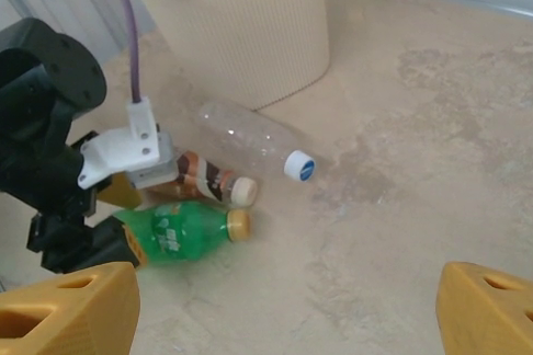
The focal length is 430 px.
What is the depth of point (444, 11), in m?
0.662
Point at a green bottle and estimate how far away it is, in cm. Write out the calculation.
Position in the image: (179, 230)
Opposite edges: (180, 203), (186, 259)
Size in pixels = sqrt((186 - 180)**2 + (259 - 203)**2) = 56 px
Physical size ~ 5.5 cm
Distance = focal length * physical size / size in pixels = 430 * 5.5 / 56 = 42.2 cm
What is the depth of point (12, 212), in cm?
57.1
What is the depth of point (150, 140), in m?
0.348
